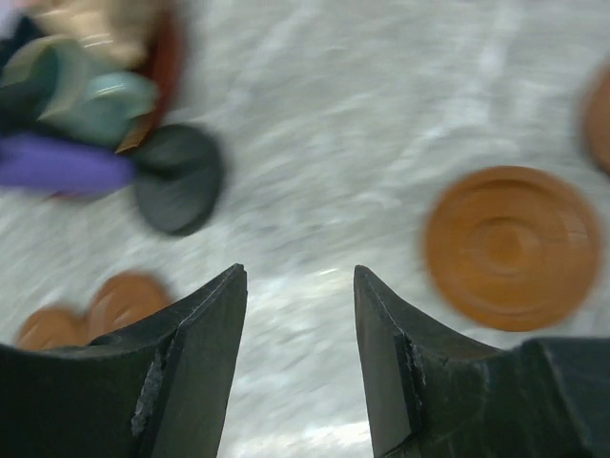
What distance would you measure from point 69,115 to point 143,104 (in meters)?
0.065

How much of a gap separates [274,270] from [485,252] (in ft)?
0.513

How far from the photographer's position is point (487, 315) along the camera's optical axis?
23.9cm

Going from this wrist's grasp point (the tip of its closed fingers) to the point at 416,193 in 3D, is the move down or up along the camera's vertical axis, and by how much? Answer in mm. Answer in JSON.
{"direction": "up", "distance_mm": 43}

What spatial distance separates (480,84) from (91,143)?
345 mm

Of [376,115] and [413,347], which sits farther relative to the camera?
[376,115]

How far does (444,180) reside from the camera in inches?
10.48

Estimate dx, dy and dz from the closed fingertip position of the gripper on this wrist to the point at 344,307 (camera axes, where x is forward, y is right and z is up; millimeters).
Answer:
(130, 29, -41)

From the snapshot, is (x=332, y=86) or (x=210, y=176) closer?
(x=332, y=86)

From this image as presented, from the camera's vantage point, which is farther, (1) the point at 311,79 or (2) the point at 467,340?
(1) the point at 311,79

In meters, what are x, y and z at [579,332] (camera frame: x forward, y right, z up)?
(0.225, 0.162, -0.064)

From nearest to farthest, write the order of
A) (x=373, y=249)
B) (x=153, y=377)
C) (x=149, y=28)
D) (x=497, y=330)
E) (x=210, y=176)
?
(x=153, y=377)
(x=497, y=330)
(x=373, y=249)
(x=210, y=176)
(x=149, y=28)

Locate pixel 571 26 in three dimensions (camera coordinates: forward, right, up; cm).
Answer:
(25.0, 17.5, 13.5)

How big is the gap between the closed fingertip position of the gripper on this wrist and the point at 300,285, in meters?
0.148

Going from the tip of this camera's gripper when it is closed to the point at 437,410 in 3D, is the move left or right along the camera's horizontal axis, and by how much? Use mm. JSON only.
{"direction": "right", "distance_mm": 24}

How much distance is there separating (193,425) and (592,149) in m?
0.267

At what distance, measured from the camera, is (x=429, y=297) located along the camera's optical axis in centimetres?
25.9

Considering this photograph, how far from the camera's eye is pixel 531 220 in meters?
0.237

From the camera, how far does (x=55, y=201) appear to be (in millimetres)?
410

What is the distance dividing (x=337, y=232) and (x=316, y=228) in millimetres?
17

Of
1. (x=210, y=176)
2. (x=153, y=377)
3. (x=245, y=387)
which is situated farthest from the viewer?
(x=210, y=176)

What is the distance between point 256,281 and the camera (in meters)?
0.308

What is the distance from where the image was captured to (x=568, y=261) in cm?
22.6

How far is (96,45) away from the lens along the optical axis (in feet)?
1.095

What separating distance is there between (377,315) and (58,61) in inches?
14.32

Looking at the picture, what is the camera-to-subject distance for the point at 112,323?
0.350 m

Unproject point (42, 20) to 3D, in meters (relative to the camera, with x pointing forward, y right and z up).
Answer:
(0.336, -0.243, 0.186)
